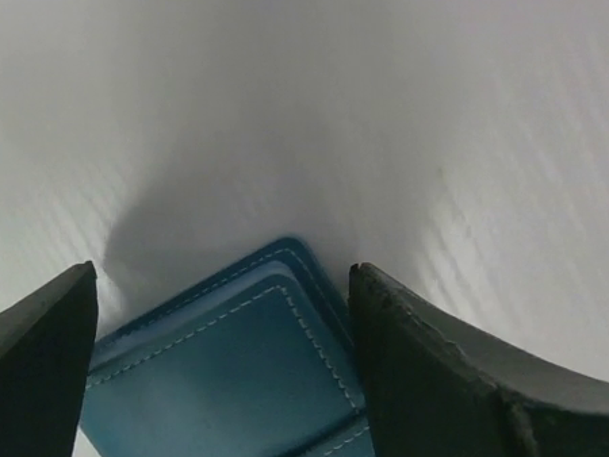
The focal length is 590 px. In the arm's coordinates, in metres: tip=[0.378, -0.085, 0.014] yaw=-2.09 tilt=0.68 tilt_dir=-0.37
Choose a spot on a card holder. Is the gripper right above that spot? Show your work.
Card holder: pixel (228, 430)
Going straight down, the gripper lands at: (220, 274)
Gap right in the image ~ 0.004 m
Gap up in the image ~ -0.037 m
Image right, in the arm's axes = (cos(yaw), sin(yaw)) = (cos(-2.09), sin(-2.09)) = (-0.496, -0.868)
Image up, in the arm's axes = (-sin(yaw), cos(yaw)) = (0.868, -0.496)
Move = gap right * image right + gap up * image up = 0.004 * (-0.496, -0.868) + (-0.037) * (0.868, -0.496) = (-0.034, 0.015) m
New position = tip + move = (0.378, -0.085) + (-0.034, 0.015) = (0.344, -0.070) m
Distance to move = sqrt((-0.034)**2 + 0.015**2) = 0.037 m
Lined up (within 0.02 m)? 0.037 >= 0.02, so no
